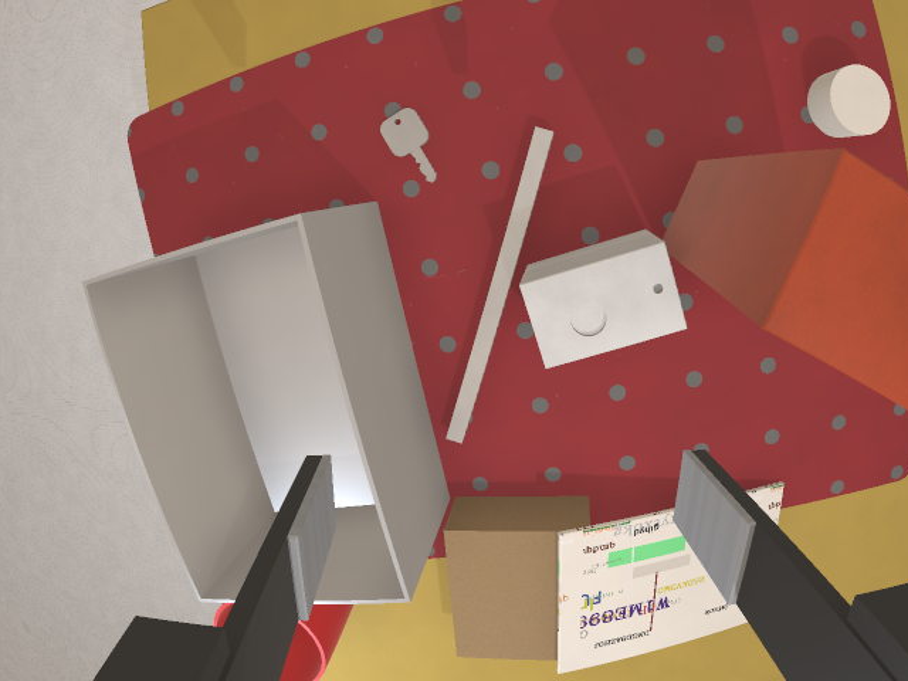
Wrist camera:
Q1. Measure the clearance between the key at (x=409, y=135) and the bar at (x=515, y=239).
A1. 5 centimeters

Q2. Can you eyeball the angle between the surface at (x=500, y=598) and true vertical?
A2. 90 deg

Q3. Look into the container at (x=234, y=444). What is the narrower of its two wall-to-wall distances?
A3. 14 centimeters

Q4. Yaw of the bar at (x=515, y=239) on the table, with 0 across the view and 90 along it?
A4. 75 deg

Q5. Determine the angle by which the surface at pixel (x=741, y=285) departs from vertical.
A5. 0 deg

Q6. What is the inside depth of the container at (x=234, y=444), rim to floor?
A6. 12 centimeters

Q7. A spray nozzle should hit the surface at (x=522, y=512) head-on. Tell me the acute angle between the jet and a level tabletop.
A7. 0 deg

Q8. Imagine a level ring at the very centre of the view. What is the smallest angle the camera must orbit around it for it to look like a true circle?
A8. 18 deg

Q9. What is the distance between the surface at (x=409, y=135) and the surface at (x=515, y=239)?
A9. 9 centimeters

